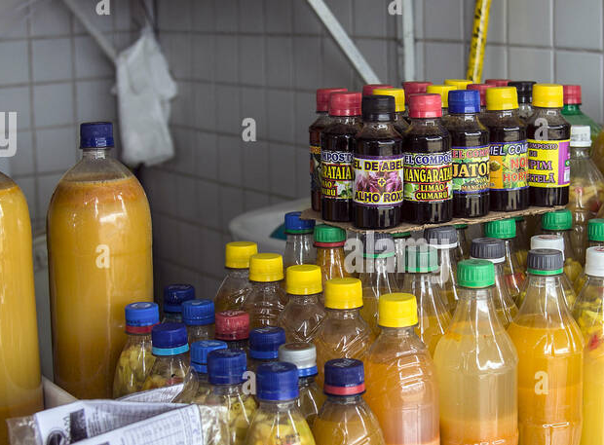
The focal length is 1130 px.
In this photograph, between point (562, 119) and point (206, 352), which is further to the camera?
point (562, 119)

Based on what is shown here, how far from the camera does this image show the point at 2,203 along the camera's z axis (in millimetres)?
1398

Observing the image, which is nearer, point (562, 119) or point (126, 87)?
point (562, 119)

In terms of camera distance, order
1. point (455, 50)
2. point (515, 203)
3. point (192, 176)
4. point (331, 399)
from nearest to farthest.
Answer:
point (331, 399), point (515, 203), point (455, 50), point (192, 176)

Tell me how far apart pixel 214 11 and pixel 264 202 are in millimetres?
618

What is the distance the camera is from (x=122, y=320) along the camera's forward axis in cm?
150

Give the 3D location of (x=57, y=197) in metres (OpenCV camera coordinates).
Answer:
(-0.31, -0.03, 1.49)

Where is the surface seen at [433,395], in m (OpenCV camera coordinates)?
(0.15, 0.20, 1.26)

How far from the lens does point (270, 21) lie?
3225mm

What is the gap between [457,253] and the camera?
59.8 inches

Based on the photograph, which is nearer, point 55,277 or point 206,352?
point 206,352

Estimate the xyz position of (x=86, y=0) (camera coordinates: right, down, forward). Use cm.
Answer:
(-68, -70, 372)

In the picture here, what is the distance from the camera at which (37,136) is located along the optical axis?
3.72 meters

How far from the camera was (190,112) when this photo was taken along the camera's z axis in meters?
3.70

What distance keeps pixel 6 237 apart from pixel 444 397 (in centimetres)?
57

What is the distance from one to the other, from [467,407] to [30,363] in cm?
56

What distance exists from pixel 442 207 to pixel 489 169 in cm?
10

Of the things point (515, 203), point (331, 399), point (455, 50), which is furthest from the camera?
point (455, 50)

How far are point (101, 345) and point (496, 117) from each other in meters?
0.61

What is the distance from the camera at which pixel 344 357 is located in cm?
132

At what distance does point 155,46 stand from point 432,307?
2549 mm

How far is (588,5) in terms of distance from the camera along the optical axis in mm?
2201

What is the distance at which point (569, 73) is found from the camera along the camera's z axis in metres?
2.26
